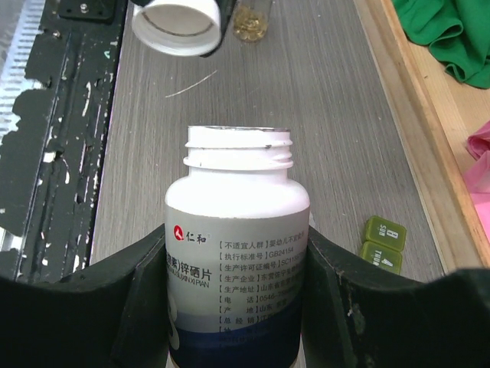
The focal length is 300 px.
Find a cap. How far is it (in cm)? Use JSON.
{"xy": [176, 27], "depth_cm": 14.2}
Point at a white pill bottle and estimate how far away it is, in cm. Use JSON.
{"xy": [237, 216], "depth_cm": 8.5}
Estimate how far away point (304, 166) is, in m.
0.357
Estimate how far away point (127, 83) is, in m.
0.376
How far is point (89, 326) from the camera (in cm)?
6.0
